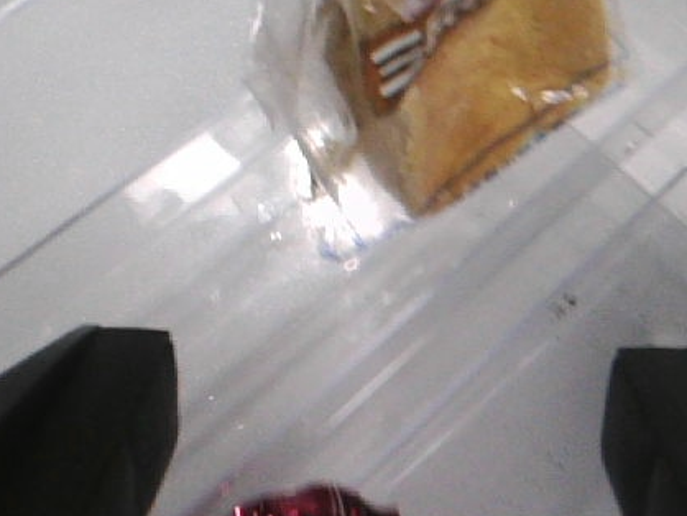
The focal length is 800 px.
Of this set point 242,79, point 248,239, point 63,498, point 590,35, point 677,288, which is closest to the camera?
point 63,498

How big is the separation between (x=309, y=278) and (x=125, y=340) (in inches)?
9.19

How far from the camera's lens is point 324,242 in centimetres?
34.8

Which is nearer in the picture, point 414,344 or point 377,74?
point 377,74

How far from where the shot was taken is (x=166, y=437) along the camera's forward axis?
0.106m

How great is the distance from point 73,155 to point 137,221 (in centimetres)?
4.9

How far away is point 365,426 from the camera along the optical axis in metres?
0.314

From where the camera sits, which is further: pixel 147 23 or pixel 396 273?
pixel 147 23

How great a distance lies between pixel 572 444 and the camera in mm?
303

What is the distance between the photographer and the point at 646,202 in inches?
13.31

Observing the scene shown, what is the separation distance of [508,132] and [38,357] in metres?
0.149

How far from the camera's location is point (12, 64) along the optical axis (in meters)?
0.404

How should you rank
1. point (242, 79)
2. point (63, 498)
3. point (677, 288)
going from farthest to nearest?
point (242, 79) → point (677, 288) → point (63, 498)

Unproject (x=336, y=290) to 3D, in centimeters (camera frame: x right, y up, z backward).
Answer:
(-0.3, -1.3, -33.8)

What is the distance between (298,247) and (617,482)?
0.253 metres

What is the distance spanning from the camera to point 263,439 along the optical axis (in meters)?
0.316

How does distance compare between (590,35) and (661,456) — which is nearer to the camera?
(661,456)

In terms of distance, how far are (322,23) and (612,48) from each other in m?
0.090

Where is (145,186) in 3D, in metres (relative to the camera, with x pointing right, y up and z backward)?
(-0.088, 0.032, -0.369)

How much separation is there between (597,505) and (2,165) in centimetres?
29.4

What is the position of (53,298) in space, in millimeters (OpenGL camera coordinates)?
(-121, -16, -352)

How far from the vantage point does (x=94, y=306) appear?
34.8cm

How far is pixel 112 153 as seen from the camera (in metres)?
0.378
